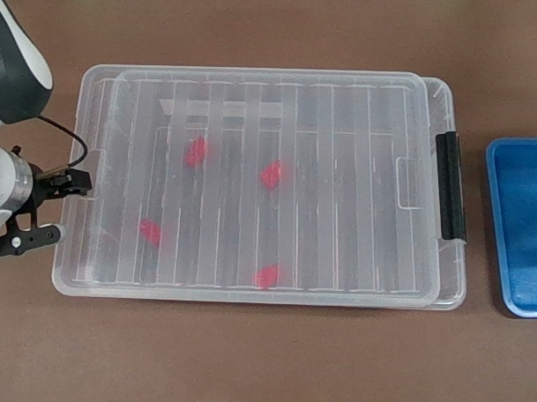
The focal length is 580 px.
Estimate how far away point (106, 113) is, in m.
0.980
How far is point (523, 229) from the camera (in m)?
1.084
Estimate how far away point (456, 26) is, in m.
1.241
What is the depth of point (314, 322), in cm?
103.2
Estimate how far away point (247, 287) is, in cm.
87.8
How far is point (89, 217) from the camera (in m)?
0.919
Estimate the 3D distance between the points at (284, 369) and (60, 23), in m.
0.855
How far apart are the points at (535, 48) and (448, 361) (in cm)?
67.1
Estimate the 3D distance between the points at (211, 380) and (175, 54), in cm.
65.3
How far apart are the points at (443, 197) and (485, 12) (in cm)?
53.5
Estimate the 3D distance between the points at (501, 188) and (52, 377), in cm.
88.4
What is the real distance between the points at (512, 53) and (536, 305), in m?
0.519
